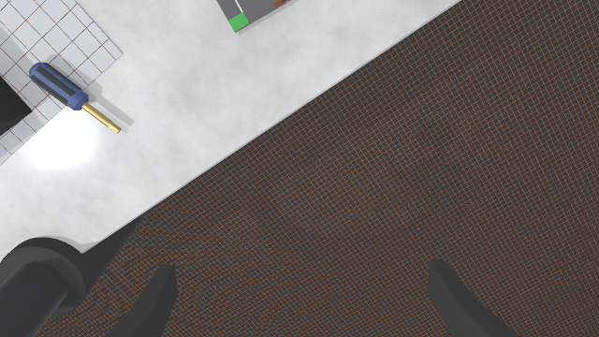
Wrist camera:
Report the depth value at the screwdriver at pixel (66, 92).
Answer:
~15 inches.
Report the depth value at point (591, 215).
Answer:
~59 inches.
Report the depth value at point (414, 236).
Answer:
~60 inches.
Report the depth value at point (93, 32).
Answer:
~15 inches.
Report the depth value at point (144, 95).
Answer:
~15 inches.
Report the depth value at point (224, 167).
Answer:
~56 inches.
